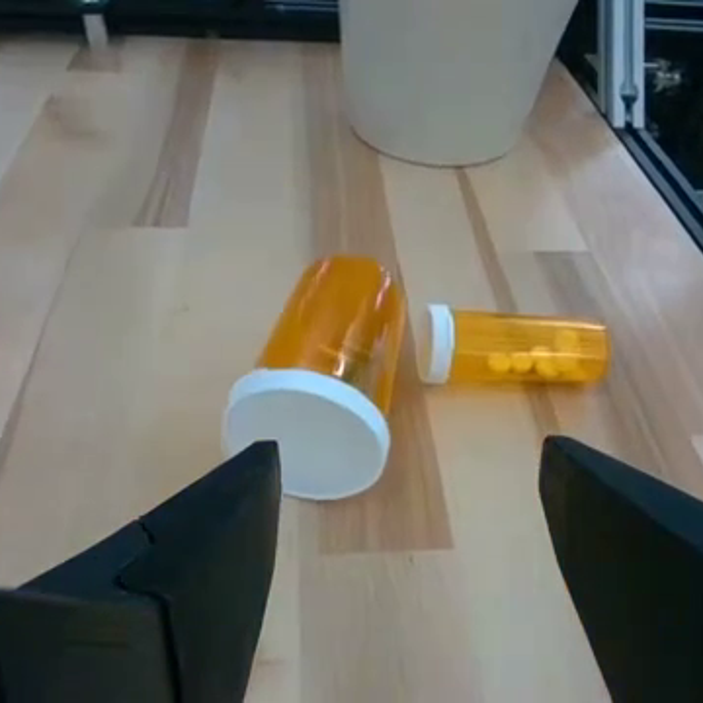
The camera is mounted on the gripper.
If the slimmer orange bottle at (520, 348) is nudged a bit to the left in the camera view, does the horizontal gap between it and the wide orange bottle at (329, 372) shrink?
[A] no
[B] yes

B

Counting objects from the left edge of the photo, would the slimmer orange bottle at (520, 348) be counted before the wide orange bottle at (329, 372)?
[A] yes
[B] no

B

